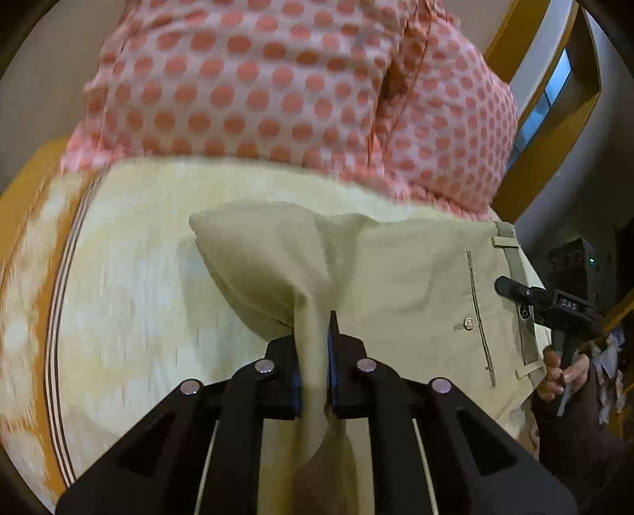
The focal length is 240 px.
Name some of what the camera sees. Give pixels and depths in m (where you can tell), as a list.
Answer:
- pale yellow bedsheet (131, 301): 0.143 m
- sheet (36, 254)

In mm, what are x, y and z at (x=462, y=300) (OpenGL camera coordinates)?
(139, -39, -201)

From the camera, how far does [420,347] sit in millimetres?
168

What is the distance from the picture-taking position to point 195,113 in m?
0.232

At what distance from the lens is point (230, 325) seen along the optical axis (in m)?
0.166

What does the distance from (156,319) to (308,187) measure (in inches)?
9.40

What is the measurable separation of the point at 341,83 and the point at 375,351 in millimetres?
335

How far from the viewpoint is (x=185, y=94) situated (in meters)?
0.211

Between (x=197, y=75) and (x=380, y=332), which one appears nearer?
(x=380, y=332)

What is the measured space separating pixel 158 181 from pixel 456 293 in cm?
33.5

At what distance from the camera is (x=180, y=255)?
0.184m

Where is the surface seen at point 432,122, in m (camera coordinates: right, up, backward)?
(0.215, 0.254, -0.364)

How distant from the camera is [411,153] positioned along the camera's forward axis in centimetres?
39.8

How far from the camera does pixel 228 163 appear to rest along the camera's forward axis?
0.939ft

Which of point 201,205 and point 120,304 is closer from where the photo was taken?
point 120,304

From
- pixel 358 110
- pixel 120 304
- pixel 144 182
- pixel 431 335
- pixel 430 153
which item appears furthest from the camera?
pixel 430 153

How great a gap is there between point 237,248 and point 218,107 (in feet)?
0.687

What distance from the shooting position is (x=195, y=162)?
26.4 centimetres
